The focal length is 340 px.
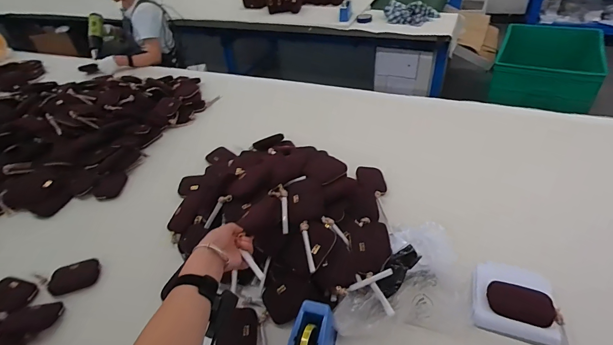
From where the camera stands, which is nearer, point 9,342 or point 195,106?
point 9,342

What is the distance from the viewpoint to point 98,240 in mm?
1052

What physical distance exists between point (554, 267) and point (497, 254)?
159 mm

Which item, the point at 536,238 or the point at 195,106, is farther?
the point at 195,106

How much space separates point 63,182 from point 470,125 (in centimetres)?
141.9

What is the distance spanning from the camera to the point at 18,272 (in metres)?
0.959

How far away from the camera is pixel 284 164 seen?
90.3 centimetres

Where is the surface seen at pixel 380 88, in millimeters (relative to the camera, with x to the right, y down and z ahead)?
(602, -684, 2785)

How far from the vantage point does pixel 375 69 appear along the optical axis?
2.743 meters

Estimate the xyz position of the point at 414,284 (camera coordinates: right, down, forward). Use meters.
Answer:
(0.232, 0.239, 0.730)

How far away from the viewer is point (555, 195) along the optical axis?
39.88 inches

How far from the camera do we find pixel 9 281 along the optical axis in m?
0.883

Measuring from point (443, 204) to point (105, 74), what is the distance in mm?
1852

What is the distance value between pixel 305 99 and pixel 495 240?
0.791m

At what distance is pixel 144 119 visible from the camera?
4.566 feet

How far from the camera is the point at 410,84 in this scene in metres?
2.698

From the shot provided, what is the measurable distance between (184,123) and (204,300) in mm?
1065

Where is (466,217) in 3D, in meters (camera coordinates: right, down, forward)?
(0.543, 0.153, 1.155)

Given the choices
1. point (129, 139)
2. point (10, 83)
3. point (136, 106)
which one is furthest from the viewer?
point (10, 83)

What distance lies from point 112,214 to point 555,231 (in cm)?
133.2

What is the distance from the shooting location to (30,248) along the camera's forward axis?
3.329ft

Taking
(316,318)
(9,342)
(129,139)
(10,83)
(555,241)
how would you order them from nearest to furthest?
(316,318) < (9,342) < (555,241) < (129,139) < (10,83)

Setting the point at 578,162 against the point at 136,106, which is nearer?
the point at 578,162
